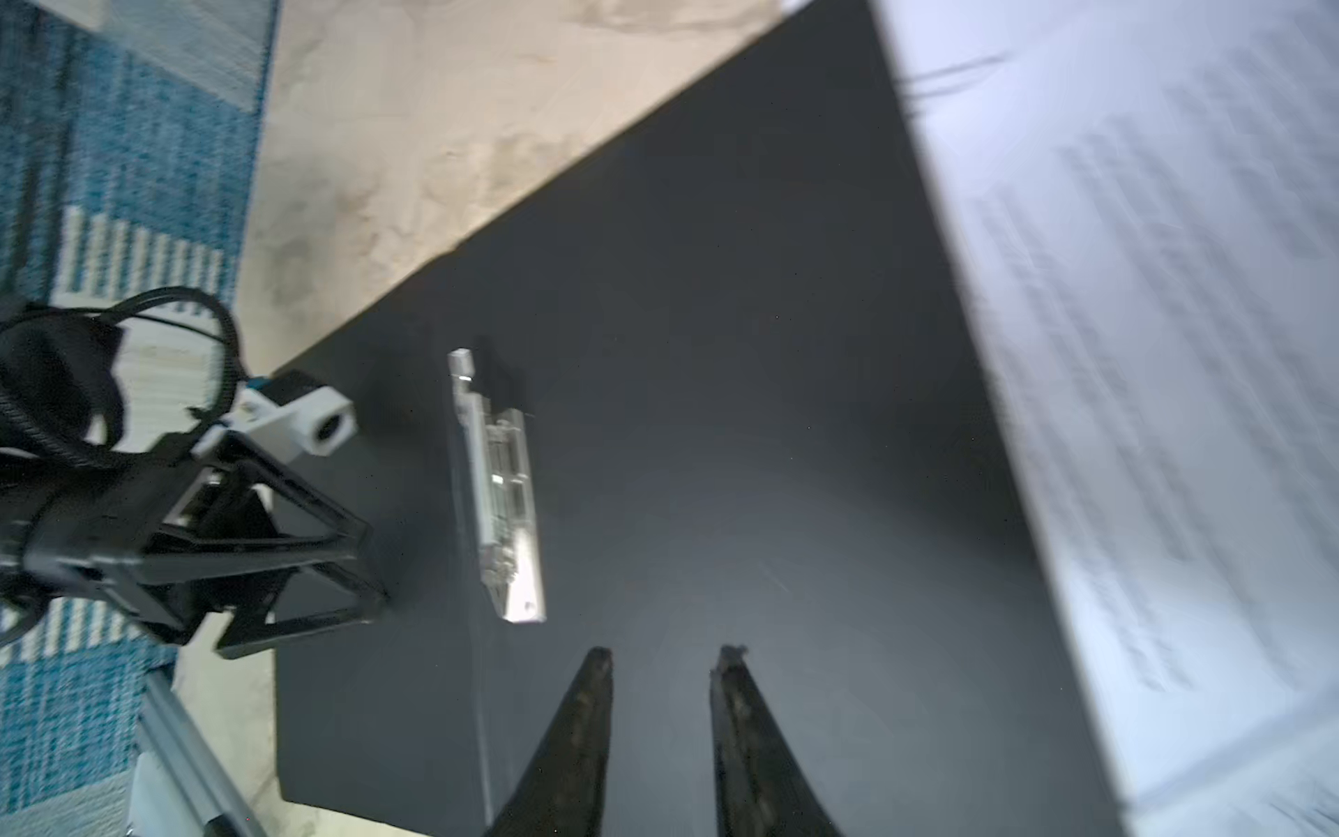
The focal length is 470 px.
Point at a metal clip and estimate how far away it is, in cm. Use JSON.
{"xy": [495, 434], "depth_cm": 25.6}
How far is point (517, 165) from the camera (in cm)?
26.7
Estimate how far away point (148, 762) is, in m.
0.482
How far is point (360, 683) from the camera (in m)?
0.308
